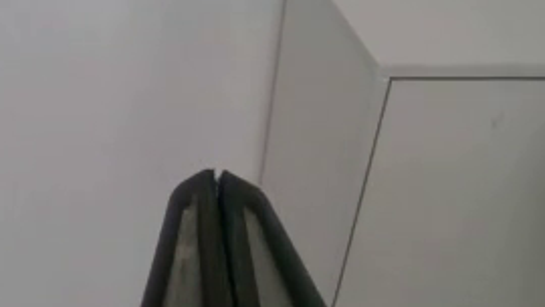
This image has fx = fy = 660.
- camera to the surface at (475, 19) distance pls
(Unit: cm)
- ~49.1cm.
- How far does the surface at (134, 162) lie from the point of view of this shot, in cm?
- ~74.0cm.
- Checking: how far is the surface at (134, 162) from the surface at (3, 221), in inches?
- ~7.0in.
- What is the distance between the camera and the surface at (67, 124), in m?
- ~0.697m.
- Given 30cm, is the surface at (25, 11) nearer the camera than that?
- No.
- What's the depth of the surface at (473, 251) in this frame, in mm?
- ~525mm.
